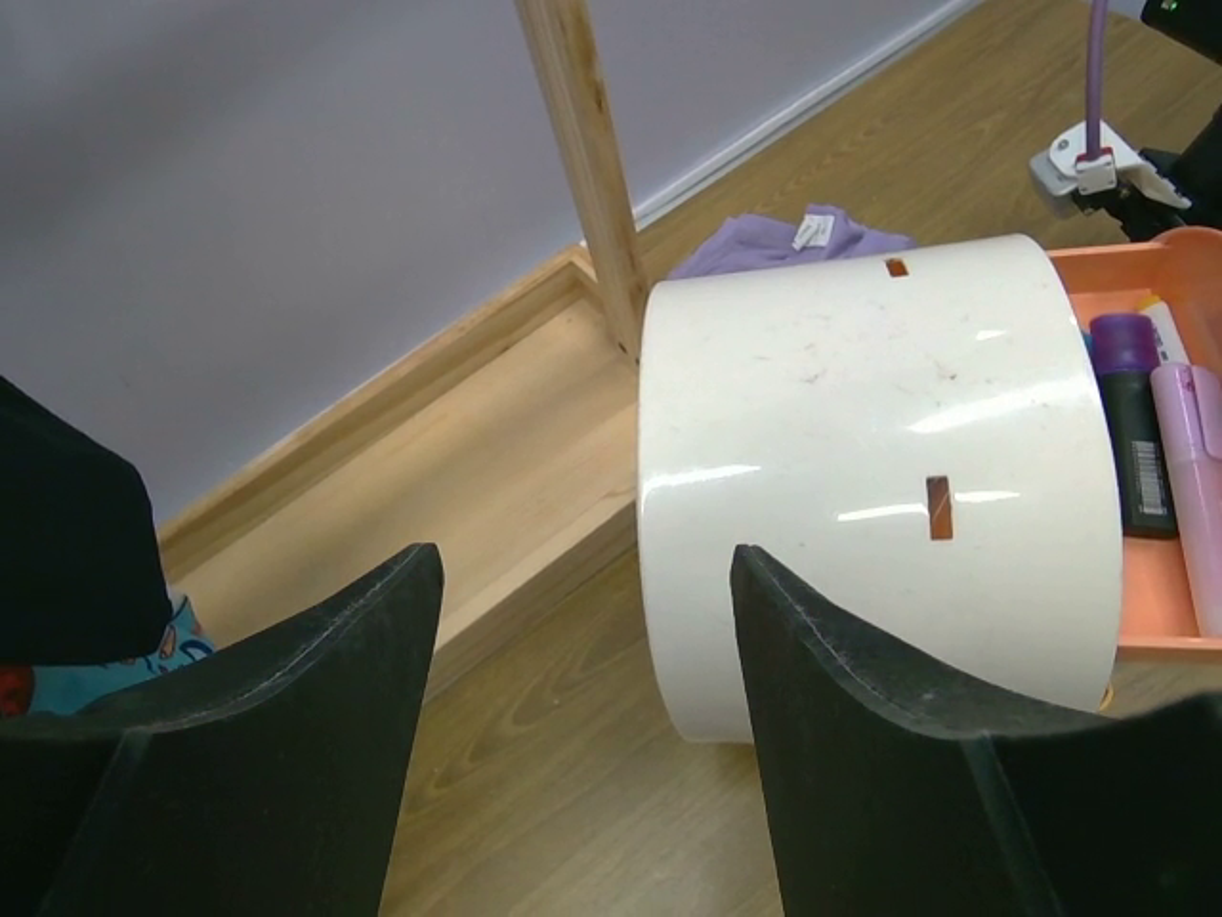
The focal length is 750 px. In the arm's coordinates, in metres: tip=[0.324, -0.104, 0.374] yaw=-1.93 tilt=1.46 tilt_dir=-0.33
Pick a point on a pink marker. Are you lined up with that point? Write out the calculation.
Pink marker: pixel (1186, 390)
Going straight down, the gripper lands at: (729, 824)
Gap right in the image ≈ 0.211 m
Gap up in the image ≈ 0.124 m
Image right, in the arm's axes = (cos(yaw), sin(yaw)) = (cos(-1.93), sin(-1.93)) = (-0.352, -0.936)
Image up, in the arm's axes = (-sin(yaw), cos(yaw)) = (0.936, -0.352)
Move = gap right × image right + gap up × image up = 0.211 × (-0.352, -0.936) + 0.124 × (0.936, -0.352) = (0.042, -0.241) m
New position = tip + move = (0.324, -0.104) + (0.042, -0.241) = (0.366, -0.345) m
Distance to move = √(0.042² + (-0.241)²) = 0.245 m
Lined up (within 0.02 m)? 0.245 ≥ 0.02, so no
